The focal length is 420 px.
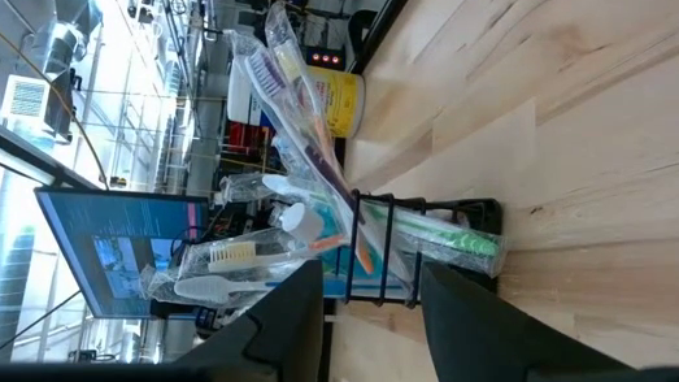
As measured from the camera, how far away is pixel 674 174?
0.575 feet

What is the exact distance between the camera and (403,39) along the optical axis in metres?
0.536

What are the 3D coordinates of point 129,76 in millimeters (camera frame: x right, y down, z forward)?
(-2185, -1190, 4350)

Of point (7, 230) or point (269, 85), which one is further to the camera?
point (7, 230)

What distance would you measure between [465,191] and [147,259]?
115.8 cm

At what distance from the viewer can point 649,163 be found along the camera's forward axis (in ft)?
0.613

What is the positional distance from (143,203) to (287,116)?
0.960 m

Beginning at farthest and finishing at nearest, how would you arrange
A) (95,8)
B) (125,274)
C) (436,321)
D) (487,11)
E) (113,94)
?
1. (113,94)
2. (95,8)
3. (125,274)
4. (487,11)
5. (436,321)

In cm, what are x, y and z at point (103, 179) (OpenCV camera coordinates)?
(-231.2, -10.6, 405.9)

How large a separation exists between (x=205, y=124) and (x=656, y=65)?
4880 millimetres

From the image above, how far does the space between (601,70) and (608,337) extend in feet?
0.437

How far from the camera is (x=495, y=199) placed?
0.288 metres

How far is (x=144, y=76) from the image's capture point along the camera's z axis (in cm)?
445.7

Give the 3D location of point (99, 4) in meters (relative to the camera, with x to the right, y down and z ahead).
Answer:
(-2.237, -1.732, 3.908)

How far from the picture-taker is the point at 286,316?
0.073m

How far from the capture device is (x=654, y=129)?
0.187 metres

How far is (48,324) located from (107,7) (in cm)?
295.0

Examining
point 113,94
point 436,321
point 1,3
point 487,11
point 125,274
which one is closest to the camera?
point 436,321

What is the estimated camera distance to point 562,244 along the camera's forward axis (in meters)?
0.230

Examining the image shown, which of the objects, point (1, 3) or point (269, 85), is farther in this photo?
point (1, 3)

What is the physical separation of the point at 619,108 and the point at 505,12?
144 mm

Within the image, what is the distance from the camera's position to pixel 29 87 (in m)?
3.137

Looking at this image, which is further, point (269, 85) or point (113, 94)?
point (113, 94)
